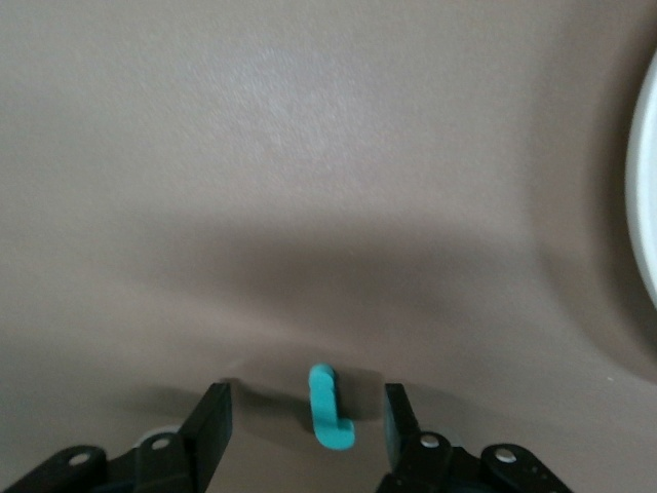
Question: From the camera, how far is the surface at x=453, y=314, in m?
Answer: Approximately 0.155 metres.

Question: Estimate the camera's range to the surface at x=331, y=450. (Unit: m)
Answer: About 0.165 metres.

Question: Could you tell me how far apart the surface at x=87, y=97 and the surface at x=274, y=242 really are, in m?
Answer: About 0.085 metres, straight-line.

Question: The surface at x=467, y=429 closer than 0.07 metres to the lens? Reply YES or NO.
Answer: NO.

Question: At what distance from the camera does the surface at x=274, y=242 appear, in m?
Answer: Roughly 0.151 metres.

